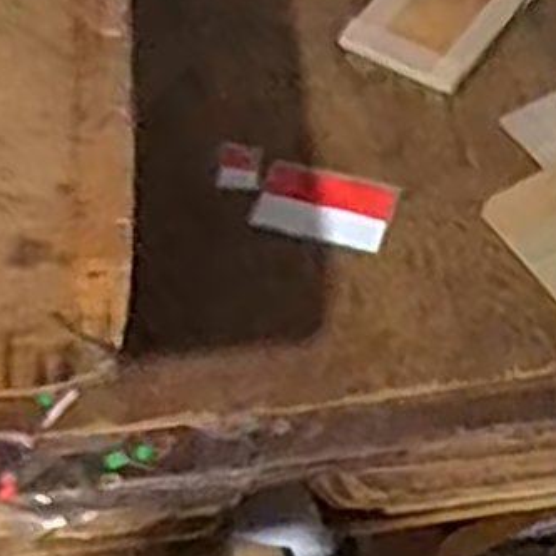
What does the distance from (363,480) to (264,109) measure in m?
0.25

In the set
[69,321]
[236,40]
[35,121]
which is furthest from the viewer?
[236,40]

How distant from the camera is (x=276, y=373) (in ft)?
2.27

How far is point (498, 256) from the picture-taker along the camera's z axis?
0.73 meters

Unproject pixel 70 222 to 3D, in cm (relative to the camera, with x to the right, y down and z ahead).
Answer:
(-9.2, -2.5, 56.0)

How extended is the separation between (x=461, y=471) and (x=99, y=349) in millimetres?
269

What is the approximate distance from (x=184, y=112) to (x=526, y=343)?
25.7cm

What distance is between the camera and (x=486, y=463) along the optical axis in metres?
0.69

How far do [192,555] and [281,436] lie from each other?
3.24 inches

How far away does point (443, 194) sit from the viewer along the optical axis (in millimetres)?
761

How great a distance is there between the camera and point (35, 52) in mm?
626

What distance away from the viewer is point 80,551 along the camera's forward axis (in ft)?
2.21

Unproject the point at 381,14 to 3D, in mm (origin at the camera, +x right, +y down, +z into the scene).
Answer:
(73, -186, 854)

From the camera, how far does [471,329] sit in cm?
69.9

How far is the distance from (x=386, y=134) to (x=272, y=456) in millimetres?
244

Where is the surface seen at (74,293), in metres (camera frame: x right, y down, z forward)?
(-0.085, 0.007, 0.527)

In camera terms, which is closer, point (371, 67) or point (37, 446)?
point (37, 446)

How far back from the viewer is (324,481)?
702 millimetres

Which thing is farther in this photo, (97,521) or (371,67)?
(371,67)

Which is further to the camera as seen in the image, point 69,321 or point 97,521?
point 97,521

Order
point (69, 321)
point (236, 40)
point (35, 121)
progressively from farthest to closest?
point (236, 40), point (35, 121), point (69, 321)

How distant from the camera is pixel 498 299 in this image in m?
0.71

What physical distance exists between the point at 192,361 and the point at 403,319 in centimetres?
12.4
